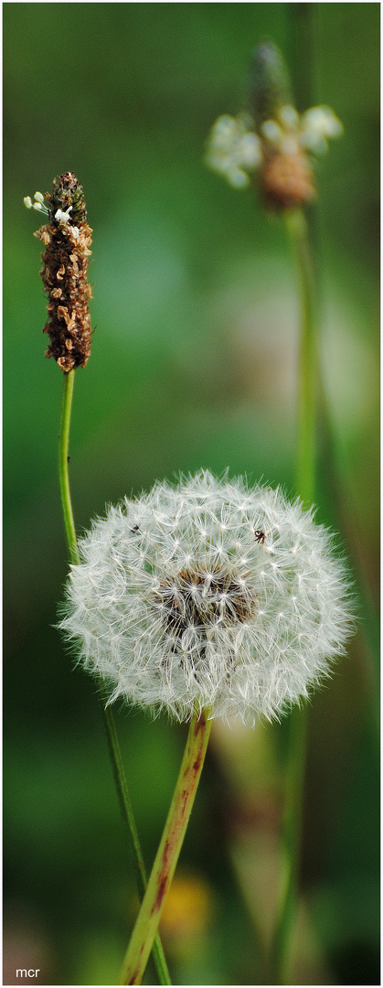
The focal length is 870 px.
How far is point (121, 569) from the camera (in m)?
0.144
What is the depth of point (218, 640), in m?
0.134
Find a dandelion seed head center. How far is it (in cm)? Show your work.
Location: (203, 601)
Edge pixels: (154, 604), (256, 596)
Size in pixels = √((256 - 154)² + (604 - 596)²) = 102 px
Physical size ≈ 1.6 cm
Depth = focal length × physical size / size in pixels = 870 × 1.6 / 102 = 13.6 cm
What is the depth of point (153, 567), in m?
0.143
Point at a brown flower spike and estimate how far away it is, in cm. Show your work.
Location: (65, 273)
Edge pixels: (63, 174), (69, 370)
Size in pixels = √((69 - 63)² + (370 - 174)²) = 196 px
Physical size ≈ 2.8 cm
Depth = focal length × physical size / size in pixels = 870 × 2.8 / 196 = 12.4 cm
